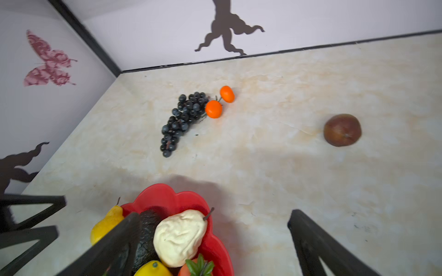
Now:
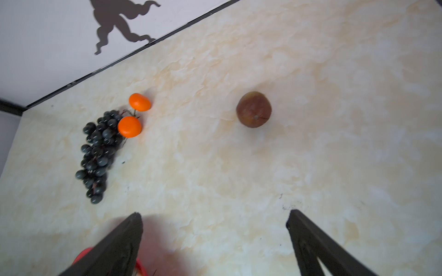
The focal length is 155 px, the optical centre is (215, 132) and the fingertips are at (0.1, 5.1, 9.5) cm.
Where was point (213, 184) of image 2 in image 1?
[282, 180]
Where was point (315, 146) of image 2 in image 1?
[402, 184]
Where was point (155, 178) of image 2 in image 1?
[224, 156]
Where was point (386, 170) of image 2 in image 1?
out of view
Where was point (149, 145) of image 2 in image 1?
[224, 129]
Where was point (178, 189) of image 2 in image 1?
[244, 172]
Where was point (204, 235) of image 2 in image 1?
[263, 219]
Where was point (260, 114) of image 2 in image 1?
[350, 134]
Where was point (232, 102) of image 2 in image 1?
[315, 120]
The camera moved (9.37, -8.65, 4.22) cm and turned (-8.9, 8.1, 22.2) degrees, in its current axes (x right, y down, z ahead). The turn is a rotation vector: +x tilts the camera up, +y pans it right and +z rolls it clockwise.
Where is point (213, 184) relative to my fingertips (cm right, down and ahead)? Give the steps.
Same point in image 1: (282, 180)
Lens distortion: small
With the camera's turn undone = (282, 180) rotated by (8.9, -8.1, -22.2) degrees = (264, 131)
Shift in y = 131 - 184 = -53 px
Pixels from centre = 131 - 132 = -1 px
Depth = (focal length · move down - pixels from centre · move ahead) / shift = (155 · (-8.65) - (-1) · 4.22) / (-53) = (-1340.75 - (-4.22)) / (-53) = -1336.53 / (-53) = 25.2 cm
Right of the camera ≈ -0.2 cm
Down from the camera ≈ 7.8 cm
From the fingertips = (right, down, depth) - fingertips = (-0.2, 7.8, 25.2) - (0.1, 5.1, 9.5) = (-0.3, 2.7, 15.7) cm
Between the fingers? no
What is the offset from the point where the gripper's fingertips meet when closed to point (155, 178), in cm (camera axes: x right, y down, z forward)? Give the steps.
Same point in image 1: (224, 156)
Lens distortion: small
With the camera's turn undone = (224, 156) rotated by (8.9, -8.1, -22.2) degrees = (206, 131)
Shift in x = 206 - 155 = 51 px
Pixels from centre = 206 - 215 = -9 px
Depth = (focal length · move right - pixels from centre · move ahead) / shift = (155 · 9.37 - (-9) · 4.22) / 51 = (1452.35 - (-37.98)) / 51 = 1490.33 / 51 = 29.2 cm
Right of the camera ≈ -11.3 cm
Down from the camera ≈ 8.0 cm
From the fingertips = (right, down, depth) - fingertips = (-11.3, 8.0, 29.2) - (0.1, 5.1, 9.5) = (-11.4, 2.9, 19.7) cm
Between the fingers? no
